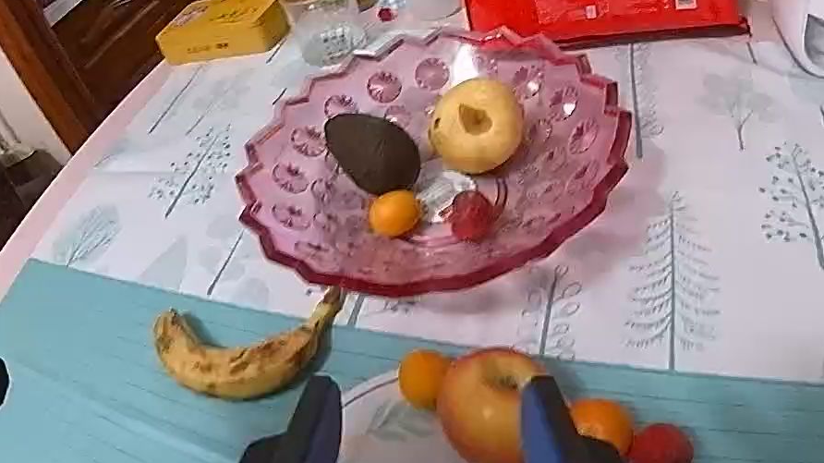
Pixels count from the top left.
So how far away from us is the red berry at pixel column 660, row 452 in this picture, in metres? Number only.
0.252

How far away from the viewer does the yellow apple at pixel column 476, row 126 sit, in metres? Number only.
0.405

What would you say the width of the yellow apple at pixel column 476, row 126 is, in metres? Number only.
0.070

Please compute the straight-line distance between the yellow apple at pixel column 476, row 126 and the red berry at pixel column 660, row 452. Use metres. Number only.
0.257

